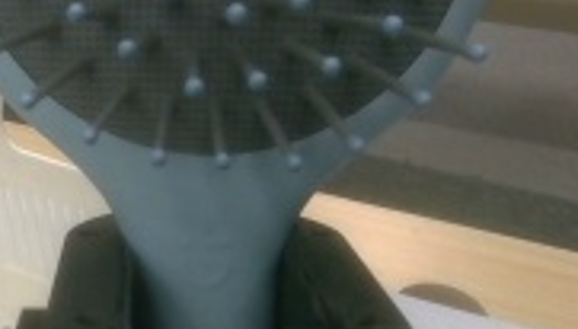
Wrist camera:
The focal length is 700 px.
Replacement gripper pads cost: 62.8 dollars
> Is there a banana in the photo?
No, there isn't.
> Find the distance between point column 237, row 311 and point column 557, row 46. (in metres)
2.38 meters
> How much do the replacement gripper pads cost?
The replacement gripper pads cost 62.8 dollars.
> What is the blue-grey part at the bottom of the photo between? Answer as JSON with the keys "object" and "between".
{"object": "blue-grey handle", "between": "two black gripper fingers"}
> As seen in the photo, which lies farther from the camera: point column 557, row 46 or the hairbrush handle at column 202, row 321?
Point column 557, row 46
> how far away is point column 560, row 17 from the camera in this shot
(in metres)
1.54 meters
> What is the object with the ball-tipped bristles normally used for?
Brushing hair
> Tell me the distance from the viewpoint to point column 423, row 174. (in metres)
1.72 meters
